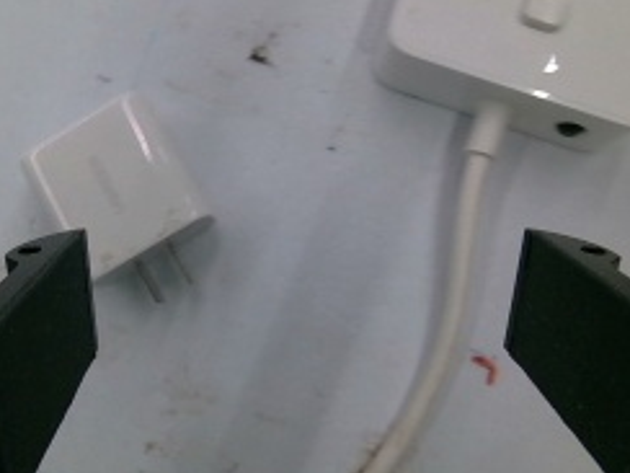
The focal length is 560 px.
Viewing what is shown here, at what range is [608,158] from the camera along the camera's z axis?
0.208 m

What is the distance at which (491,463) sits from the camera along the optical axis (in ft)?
0.647

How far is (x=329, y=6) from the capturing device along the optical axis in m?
0.209

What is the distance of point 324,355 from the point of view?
0.649 ft

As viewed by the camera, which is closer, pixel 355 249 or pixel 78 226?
pixel 78 226

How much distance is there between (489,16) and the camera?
0.180 meters

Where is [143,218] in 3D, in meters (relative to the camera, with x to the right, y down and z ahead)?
(-0.054, -0.006, 0.173)

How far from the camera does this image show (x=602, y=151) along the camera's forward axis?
0.683 ft

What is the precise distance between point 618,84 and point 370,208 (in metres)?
0.083

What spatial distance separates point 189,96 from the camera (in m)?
0.204

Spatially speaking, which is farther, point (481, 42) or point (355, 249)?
point (355, 249)

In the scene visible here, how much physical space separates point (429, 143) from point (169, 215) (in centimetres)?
9.6

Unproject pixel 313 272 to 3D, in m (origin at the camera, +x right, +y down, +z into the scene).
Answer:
(-0.001, 0.013, 0.200)

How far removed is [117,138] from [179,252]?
0.151ft

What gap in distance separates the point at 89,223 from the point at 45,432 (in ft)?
0.339

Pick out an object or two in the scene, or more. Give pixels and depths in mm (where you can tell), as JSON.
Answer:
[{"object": "power strip", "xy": [553, 24], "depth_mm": 180}, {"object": "charger plug", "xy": [117, 187], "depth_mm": 174}, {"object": "cord", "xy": [442, 360]}]

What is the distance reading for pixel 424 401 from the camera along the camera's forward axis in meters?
0.192
